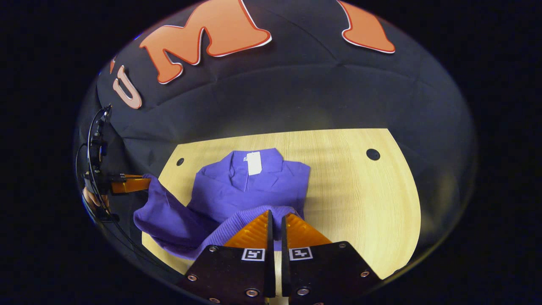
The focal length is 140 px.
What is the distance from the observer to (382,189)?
0.951 feet

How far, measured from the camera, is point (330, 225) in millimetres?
272

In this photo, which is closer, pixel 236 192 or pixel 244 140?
pixel 236 192

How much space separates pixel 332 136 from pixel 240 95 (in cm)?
36.0

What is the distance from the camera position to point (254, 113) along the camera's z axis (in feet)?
1.41

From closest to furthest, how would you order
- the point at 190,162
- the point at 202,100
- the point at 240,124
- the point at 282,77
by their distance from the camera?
the point at 282,77 → the point at 202,100 → the point at 240,124 → the point at 190,162

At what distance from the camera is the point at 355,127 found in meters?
0.45

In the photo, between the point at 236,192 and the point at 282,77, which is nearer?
the point at 282,77

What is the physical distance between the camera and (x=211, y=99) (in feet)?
1.18

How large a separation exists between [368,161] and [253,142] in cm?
43.8

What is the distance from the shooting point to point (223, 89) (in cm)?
32.1

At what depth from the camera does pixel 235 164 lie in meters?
0.48

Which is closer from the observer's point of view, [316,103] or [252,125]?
[316,103]

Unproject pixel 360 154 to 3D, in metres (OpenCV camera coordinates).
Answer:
(0.299, -0.008, 0.394)

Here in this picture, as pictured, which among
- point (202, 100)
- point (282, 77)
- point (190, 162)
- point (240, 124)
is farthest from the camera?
point (190, 162)

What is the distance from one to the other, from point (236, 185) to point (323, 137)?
0.36 m

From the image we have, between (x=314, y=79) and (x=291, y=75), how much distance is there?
5.9 centimetres

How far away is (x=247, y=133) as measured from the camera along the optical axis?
556mm

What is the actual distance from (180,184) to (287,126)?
52.3cm

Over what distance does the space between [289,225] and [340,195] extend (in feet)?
0.92

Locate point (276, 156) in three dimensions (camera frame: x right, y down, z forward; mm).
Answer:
(13, 0, 457)

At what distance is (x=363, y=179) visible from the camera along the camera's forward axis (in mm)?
333

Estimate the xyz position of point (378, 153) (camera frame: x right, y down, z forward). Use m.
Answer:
(0.375, -0.012, 0.375)
